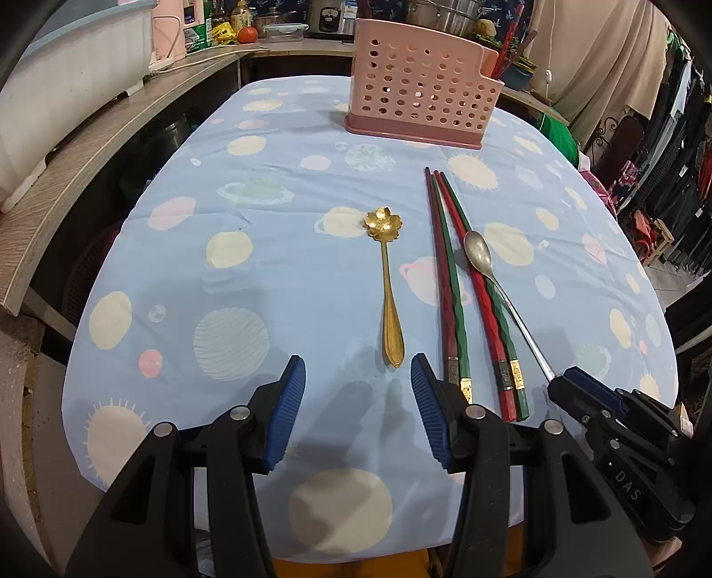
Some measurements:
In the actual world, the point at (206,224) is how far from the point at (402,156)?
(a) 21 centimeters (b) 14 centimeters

(a)

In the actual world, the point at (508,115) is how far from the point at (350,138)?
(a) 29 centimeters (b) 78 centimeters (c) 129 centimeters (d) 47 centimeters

(d)

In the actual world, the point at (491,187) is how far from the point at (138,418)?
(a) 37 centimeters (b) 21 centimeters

(a)

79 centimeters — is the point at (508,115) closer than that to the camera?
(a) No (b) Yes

(b)

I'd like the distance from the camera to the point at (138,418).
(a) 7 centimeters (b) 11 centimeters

(b)

